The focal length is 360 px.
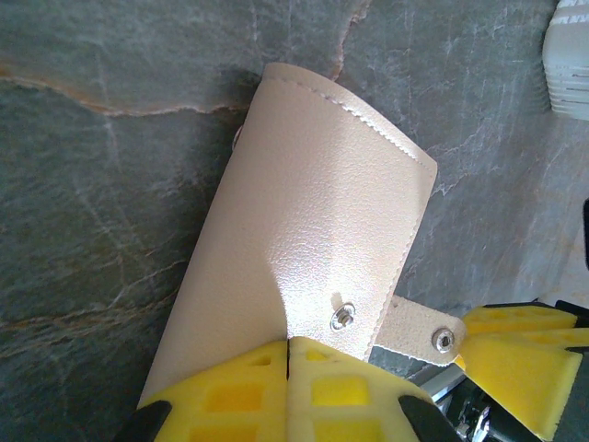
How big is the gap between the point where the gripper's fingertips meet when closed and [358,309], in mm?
24

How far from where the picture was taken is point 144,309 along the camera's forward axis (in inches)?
3.06

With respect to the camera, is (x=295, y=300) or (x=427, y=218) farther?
(x=427, y=218)

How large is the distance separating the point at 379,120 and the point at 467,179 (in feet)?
0.387

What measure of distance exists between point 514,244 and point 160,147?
0.991 feet

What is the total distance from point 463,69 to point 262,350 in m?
0.133

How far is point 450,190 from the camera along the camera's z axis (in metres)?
0.170

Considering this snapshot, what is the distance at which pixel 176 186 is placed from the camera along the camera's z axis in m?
0.074

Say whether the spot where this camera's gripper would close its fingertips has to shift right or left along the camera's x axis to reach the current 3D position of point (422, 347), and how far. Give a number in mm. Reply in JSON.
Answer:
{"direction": "right", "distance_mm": 54}

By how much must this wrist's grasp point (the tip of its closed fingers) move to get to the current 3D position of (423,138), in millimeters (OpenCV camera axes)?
(50, -67, 45)

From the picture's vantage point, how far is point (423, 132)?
13.7 centimetres

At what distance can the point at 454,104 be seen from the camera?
0.147 meters

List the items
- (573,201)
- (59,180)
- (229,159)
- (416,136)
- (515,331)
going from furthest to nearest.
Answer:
(573,201)
(515,331)
(416,136)
(229,159)
(59,180)

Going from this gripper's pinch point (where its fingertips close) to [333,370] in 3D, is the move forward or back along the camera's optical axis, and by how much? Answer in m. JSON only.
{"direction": "back", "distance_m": 0.021}

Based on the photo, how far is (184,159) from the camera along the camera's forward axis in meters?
0.074

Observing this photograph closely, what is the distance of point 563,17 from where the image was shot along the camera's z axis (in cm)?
18.7

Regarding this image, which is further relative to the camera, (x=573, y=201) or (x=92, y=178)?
(x=573, y=201)

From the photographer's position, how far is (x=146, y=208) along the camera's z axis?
0.071 metres

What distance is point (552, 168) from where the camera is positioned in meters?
0.302

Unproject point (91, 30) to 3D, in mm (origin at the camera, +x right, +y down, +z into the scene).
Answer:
(-31, -30, 57)

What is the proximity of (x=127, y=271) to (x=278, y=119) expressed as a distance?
0.141 ft

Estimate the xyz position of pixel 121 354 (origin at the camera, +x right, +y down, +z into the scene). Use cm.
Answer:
(-3.6, 2.8, 7.7)

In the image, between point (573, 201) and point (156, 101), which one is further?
point (573, 201)

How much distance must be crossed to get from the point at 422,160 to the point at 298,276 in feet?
0.165

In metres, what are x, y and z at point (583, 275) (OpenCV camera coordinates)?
(0.461, 0.085, 0.563)

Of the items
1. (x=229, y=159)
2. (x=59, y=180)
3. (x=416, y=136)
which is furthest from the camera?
(x=416, y=136)

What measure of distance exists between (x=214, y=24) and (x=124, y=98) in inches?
0.91
